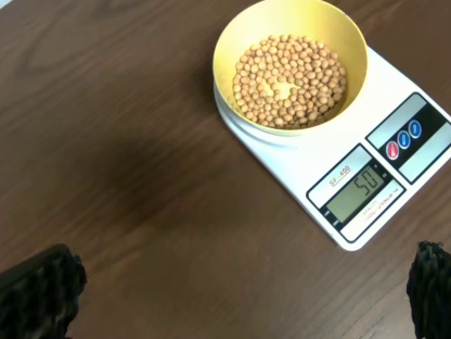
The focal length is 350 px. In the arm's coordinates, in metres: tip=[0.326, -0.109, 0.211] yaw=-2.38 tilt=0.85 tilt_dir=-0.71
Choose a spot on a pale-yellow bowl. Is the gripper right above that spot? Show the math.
Pale-yellow bowl: pixel (291, 14)
Going straight down, the gripper lands at: (272, 281)
Offset right in the image ~ 0.020 m
Offset up in the image ~ 0.217 m
Image right, in the arm's axes = (cos(yaw), sin(yaw)) = (cos(-2.38), sin(-2.38)) = (-0.724, -0.690)
Image up, in the arm's axes = (-sin(yaw), cos(yaw)) = (0.690, -0.724)
Move = offset right * image right + offset up * image up = 0.020 * (-0.724, -0.690) + 0.217 * (0.690, -0.724) = (0.135, -0.171) m
New position = tip + move = (0.326, -0.109) + (0.135, -0.171) = (0.461, -0.280) m
Distance to move = sqrt(0.135**2 + (-0.171)**2) = 0.218 m
Lined up (within 0.02 m)? 0.218 >= 0.02, so no
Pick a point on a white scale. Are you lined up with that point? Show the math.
White scale: pixel (352, 171)
Going straight down, the gripper lands at: (272, 281)
Offset right in the image ~ 0.069 m
Offset up in the image ~ 0.089 m
Image right, in the arm's axes = (cos(yaw), sin(yaw)) = (cos(-2.38), sin(-2.38)) = (-0.724, -0.690)
Image up, in the arm's axes = (-sin(yaw), cos(yaw)) = (0.690, -0.724)
Move = offset right * image right + offset up * image up = 0.069 * (-0.724, -0.690) + 0.089 * (0.690, -0.724) = (0.011, -0.112) m
New position = tip + move = (0.326, -0.109) + (0.011, -0.112) = (0.337, -0.221) m
Distance to move = sqrt(0.011**2 + (-0.112)**2) = 0.113 m
Lined up (within 0.02 m)? 0.113 >= 0.02, so no
